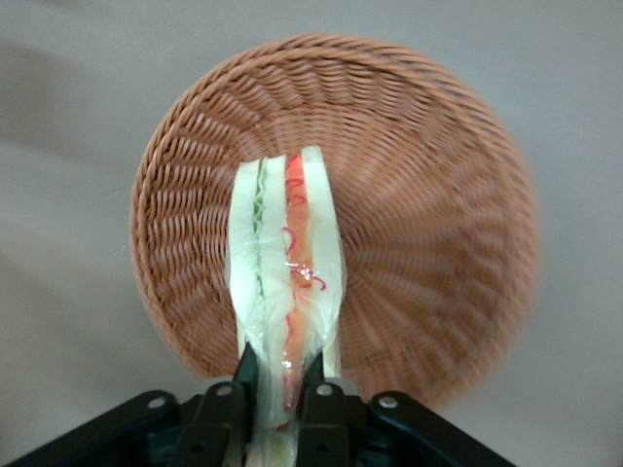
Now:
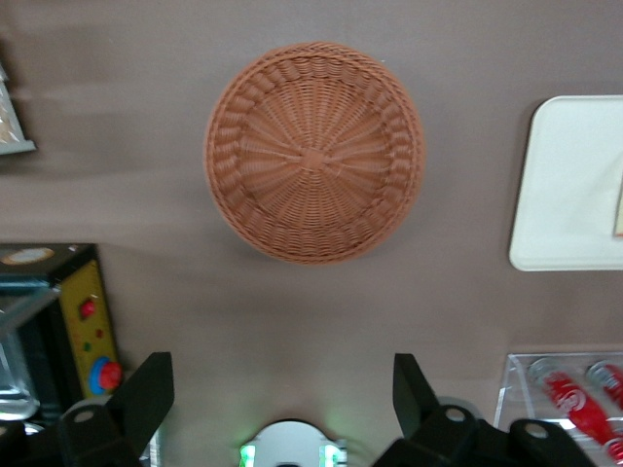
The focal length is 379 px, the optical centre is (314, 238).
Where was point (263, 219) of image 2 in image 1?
[208, 303]
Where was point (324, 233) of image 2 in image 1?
hidden
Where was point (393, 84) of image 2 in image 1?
[516, 174]
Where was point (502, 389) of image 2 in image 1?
out of view
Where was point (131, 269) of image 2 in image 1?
[1, 290]
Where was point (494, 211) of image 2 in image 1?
[598, 445]
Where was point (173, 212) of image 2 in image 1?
[85, 235]
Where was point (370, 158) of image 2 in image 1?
[418, 278]
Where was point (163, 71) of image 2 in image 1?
[139, 16]
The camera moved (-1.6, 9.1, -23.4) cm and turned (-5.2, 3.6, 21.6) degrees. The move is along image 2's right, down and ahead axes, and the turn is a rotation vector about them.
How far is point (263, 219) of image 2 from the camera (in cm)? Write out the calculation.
Same point in image 1: (208, 303)
Lens distortion: small
Without the rotation = (208, 303) rotated by (5.2, -3.6, -21.6) degrees = (210, 308)
Shift in y = 308 - 219 = 89 px
Pixels from centre = 308 - 238 = 70 px
Depth = (focal length × move down - pixels from centre × move ahead) / shift = (379 × 9.1 - 70 × (-23.4)) / 89 = (3448.9 - (-1638)) / 89 = 5086.9 / 89 = 57.2 cm
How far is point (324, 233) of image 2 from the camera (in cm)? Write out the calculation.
Same point in image 1: hidden, so can't triangulate
Estimated depth ≈ 57.2 cm
